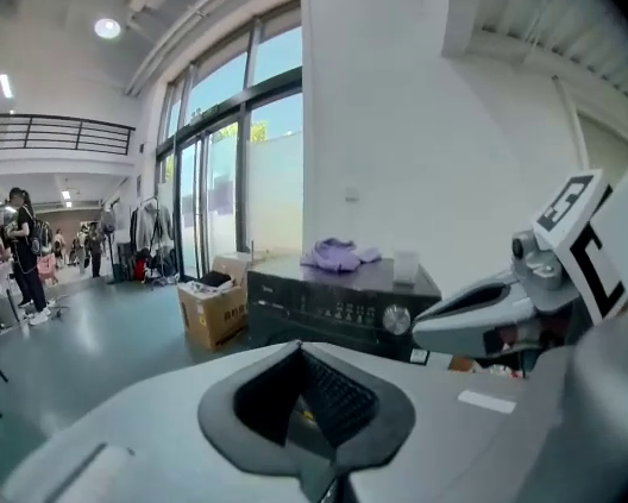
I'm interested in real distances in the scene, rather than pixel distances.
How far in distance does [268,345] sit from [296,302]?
0.236 metres

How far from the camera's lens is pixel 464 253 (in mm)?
1003

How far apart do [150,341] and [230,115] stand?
280.3cm

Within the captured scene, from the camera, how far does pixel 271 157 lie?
1.789m

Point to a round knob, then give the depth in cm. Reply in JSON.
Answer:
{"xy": [396, 319], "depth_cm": 38.4}

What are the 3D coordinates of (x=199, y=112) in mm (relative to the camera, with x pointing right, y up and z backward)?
(-1766, 2256, -2107)

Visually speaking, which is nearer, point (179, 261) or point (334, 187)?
point (334, 187)

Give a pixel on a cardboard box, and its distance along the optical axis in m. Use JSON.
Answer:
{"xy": [213, 308], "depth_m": 1.200}

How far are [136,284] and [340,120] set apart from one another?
12.698 feet

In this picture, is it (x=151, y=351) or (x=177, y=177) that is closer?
(x=151, y=351)

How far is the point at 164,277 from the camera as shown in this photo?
2432 mm

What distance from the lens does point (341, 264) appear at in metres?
0.585

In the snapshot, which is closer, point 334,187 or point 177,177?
point 334,187

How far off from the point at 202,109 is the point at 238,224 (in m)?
2.112

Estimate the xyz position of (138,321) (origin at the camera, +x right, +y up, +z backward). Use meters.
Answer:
(-1.910, -0.768, -1.355)

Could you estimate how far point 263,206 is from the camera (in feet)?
6.249

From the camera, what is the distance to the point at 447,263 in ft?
3.451

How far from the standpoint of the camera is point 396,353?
1.307ft

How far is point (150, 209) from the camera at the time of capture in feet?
7.214
